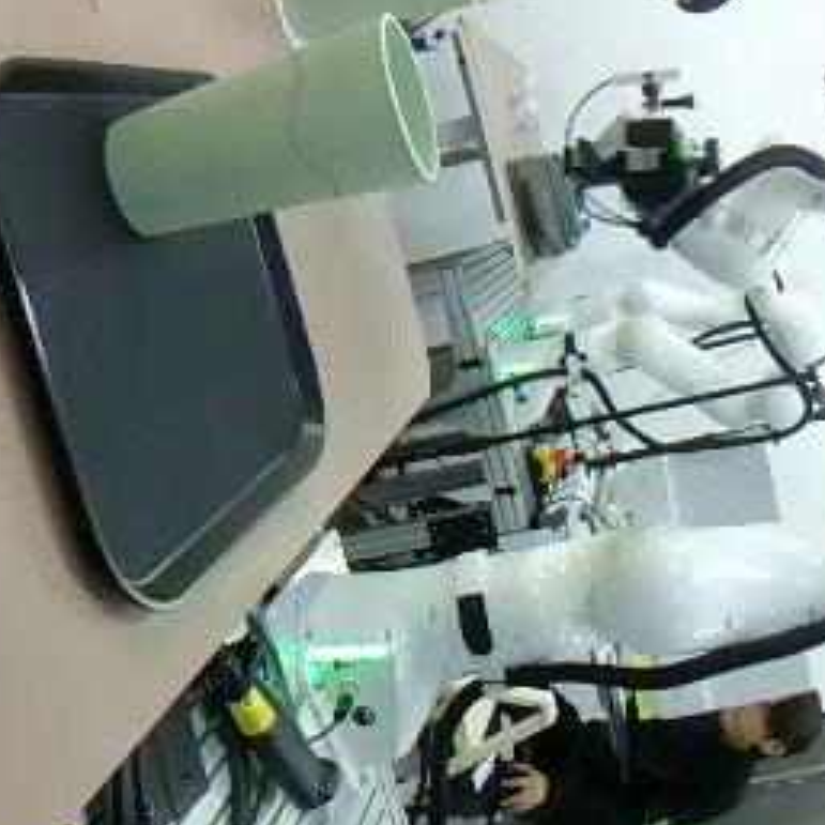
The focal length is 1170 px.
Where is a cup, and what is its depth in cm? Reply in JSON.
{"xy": [335, 120], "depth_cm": 51.8}
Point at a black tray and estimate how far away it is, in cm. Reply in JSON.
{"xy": [171, 354], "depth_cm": 62.1}
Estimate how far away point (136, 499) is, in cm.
54.8
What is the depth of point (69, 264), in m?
0.521
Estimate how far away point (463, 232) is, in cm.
220.6
